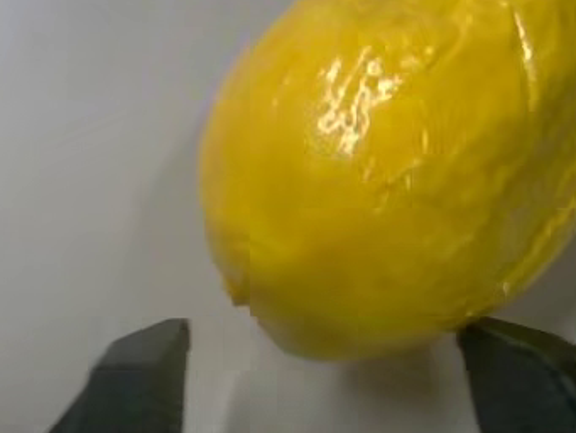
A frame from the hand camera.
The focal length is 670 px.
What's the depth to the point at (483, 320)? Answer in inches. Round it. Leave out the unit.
4
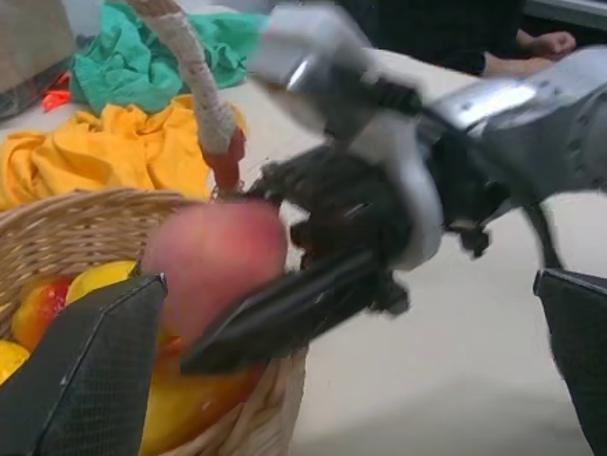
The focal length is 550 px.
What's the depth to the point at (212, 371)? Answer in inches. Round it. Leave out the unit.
6
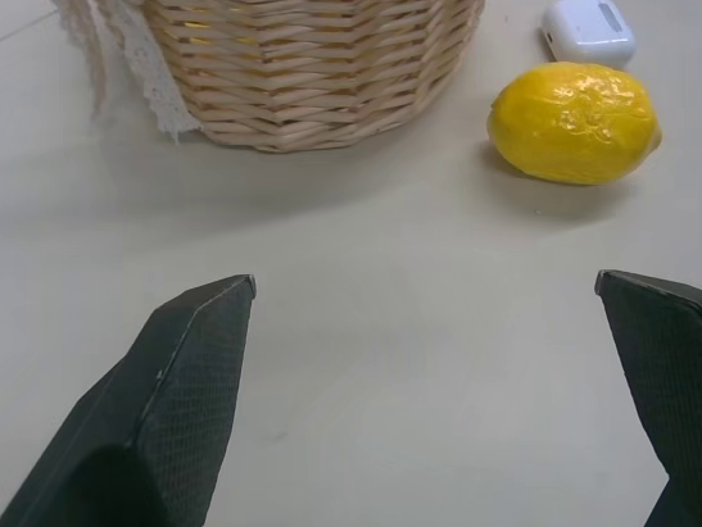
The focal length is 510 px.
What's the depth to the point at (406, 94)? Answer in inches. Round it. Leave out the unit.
9
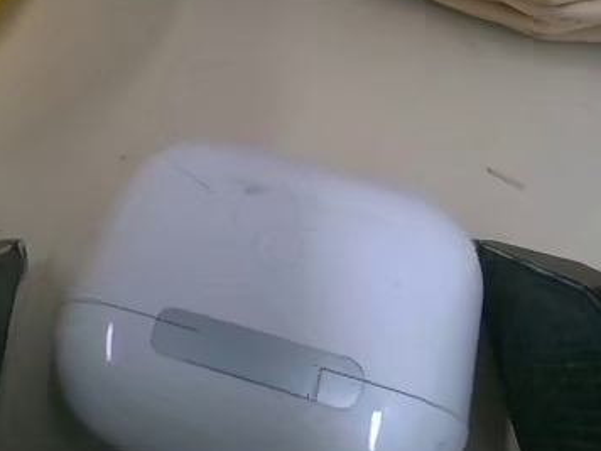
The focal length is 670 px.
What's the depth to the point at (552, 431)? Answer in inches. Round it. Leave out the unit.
3
